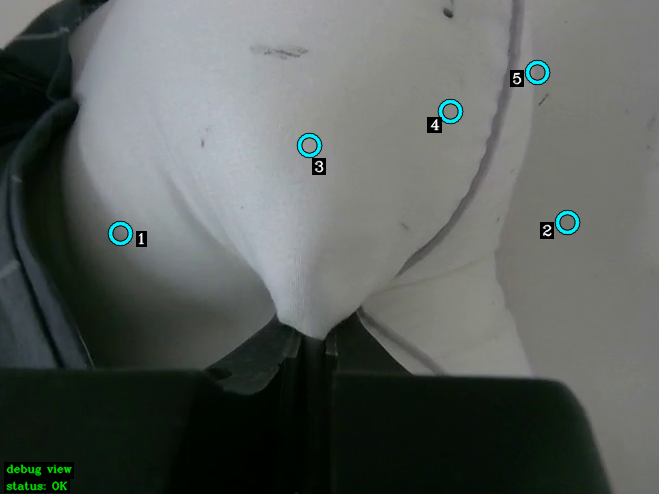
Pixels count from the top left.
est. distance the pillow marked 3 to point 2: 15 cm.
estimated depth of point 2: 20 cm.
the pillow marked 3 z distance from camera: 11 cm.
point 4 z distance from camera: 13 cm.
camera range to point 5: 20 cm.
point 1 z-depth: 15 cm.
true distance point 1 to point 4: 12 cm.
